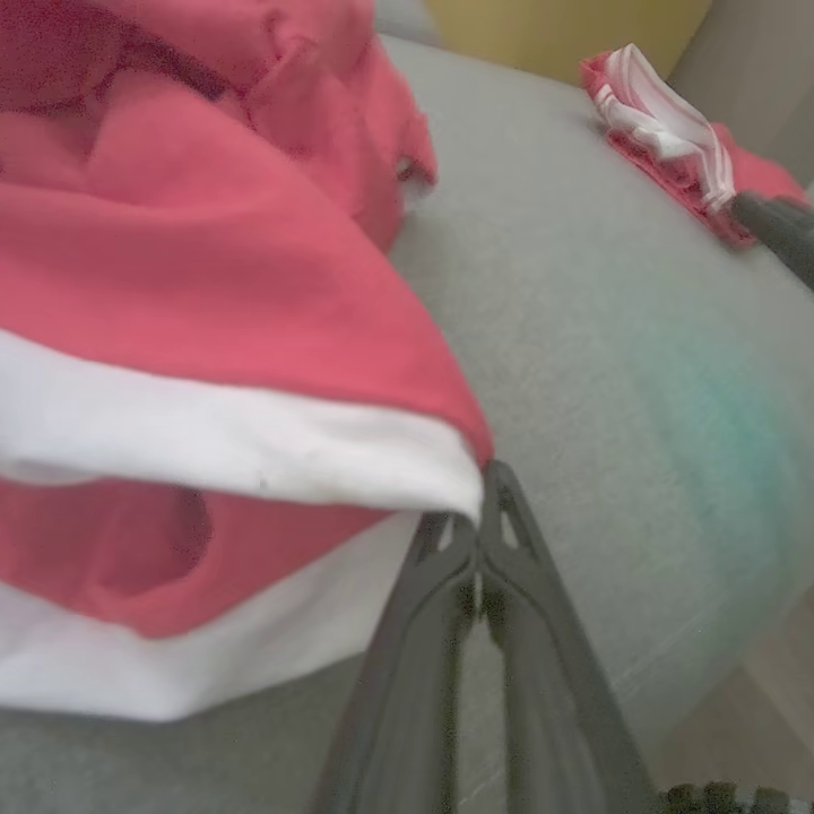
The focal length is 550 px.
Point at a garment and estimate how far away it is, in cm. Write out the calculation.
Position in the image: (681, 148)
Edge pixels: (653, 178), (704, 119)
Size in pixels = √((704 - 653)² + (178 - 119)²) = 78 px
Actual size ≈ 5.6 cm
Depth = focal length × actual size / size in pixels = 550 × 5.6 / 78 = 39.5 cm
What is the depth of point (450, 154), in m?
0.309
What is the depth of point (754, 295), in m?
0.397
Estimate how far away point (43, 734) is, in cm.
10.5
